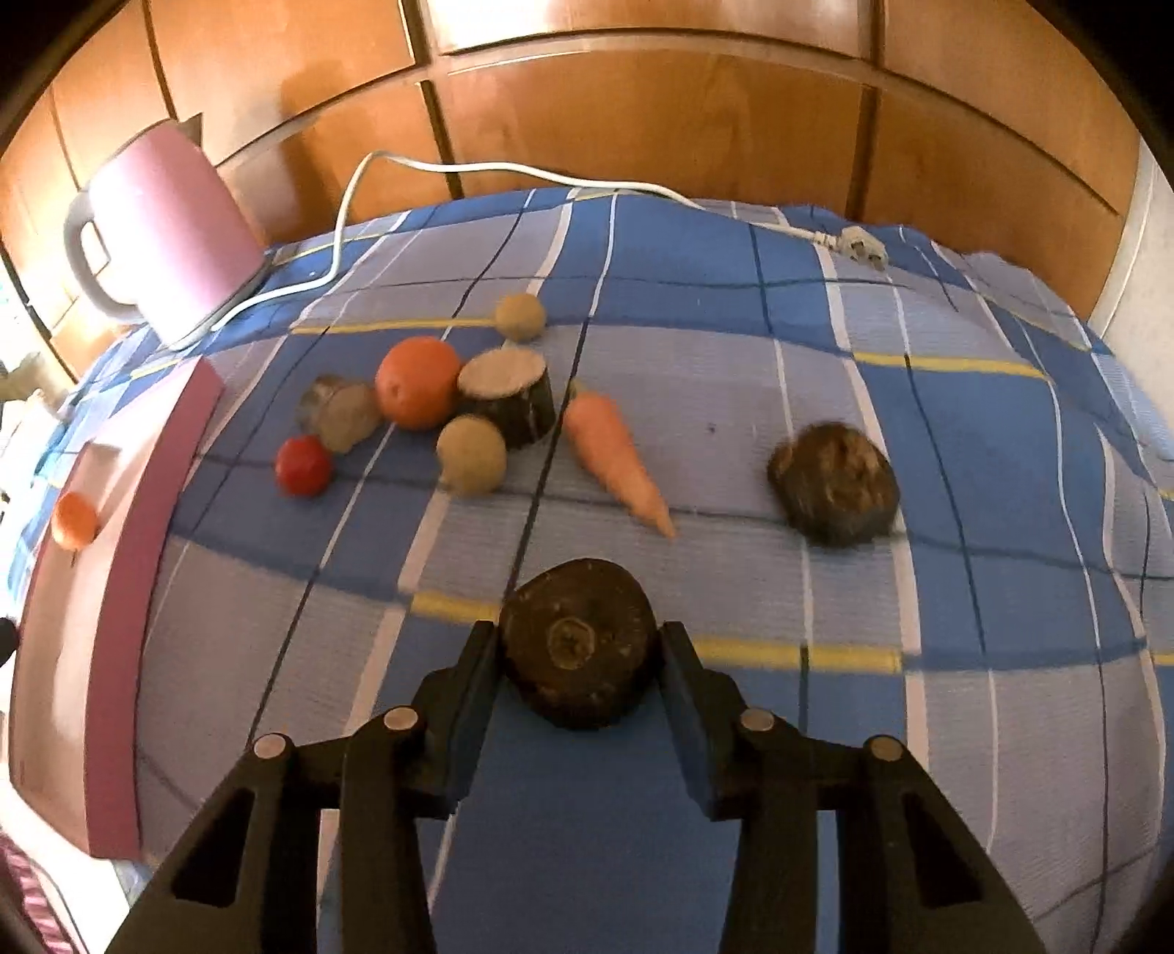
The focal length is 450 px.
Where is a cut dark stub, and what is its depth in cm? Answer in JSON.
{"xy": [580, 643], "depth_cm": 10.6}
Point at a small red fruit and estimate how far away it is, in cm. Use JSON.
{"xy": [303, 465], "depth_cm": 16.0}
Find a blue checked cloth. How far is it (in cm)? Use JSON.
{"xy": [609, 846], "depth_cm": 9.5}
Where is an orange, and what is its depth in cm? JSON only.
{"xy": [417, 372], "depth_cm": 16.3}
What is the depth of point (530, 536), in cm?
15.2
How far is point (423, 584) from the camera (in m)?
0.145
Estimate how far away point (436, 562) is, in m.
0.150
